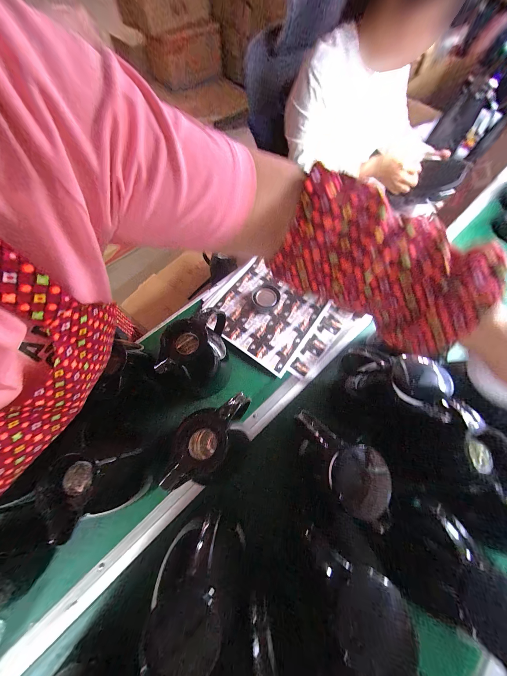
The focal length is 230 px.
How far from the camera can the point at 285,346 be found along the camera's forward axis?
0.537m

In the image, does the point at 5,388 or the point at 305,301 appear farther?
the point at 305,301

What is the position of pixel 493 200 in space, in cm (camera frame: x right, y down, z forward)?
(80.5, -46.1, 75.8)

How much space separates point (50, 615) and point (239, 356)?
523 millimetres

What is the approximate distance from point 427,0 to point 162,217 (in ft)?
2.126

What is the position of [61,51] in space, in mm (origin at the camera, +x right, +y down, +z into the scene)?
(-97, -144, 114)

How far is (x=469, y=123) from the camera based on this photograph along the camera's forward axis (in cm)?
72.8

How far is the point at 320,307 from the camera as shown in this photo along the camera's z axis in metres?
0.564

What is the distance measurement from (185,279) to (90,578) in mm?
894

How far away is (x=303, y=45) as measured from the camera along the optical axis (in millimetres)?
428

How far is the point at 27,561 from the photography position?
1.230 feet

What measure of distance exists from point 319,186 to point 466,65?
1.737m

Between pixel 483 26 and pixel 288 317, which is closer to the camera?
pixel 288 317

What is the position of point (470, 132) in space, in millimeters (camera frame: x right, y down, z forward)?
(676, -639, 705)

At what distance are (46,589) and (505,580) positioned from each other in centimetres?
66.5

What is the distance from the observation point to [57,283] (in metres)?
0.170

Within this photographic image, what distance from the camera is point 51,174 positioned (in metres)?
0.124

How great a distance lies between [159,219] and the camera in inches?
6.84

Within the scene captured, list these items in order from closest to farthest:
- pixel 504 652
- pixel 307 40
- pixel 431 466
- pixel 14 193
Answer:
pixel 14 193 → pixel 504 652 → pixel 431 466 → pixel 307 40

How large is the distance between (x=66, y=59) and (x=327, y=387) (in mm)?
518

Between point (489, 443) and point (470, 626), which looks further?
point (489, 443)

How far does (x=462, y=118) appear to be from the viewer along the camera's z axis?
717 mm

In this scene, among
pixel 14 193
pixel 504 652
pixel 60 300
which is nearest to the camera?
pixel 14 193
